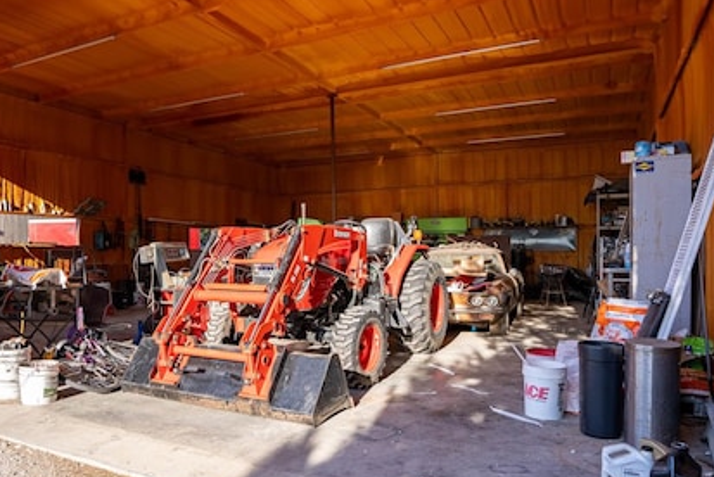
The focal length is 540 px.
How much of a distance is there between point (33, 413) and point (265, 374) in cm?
180

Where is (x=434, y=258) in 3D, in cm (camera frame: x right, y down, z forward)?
(120, 33, 875)

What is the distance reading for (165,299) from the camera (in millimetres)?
6702

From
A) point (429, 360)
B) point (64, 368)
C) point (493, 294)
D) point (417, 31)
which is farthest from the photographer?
point (417, 31)

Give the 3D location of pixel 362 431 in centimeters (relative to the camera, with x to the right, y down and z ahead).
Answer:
(2, 131, 364)

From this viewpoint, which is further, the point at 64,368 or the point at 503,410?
the point at 64,368

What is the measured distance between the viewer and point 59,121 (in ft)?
39.5

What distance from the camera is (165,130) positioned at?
1483 cm

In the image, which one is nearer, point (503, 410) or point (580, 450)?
point (580, 450)

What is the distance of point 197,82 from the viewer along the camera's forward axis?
36.7ft

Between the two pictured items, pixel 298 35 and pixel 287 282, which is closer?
pixel 287 282

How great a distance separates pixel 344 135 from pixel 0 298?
11.5 meters

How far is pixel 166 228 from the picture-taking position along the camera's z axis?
48.7 ft

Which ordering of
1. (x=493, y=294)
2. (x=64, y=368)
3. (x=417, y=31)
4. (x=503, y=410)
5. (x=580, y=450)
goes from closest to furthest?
(x=580, y=450), (x=503, y=410), (x=64, y=368), (x=493, y=294), (x=417, y=31)

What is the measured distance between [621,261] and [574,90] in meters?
6.37

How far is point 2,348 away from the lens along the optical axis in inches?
170

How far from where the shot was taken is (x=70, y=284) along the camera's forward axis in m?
6.29

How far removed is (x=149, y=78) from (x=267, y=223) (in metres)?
9.69

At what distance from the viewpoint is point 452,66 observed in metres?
10.7

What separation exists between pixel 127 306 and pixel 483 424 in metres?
10.4

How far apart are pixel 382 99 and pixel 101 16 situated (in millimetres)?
6663

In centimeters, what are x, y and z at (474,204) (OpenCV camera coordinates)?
(377, -108, 1824)

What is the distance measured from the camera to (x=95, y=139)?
12951 mm
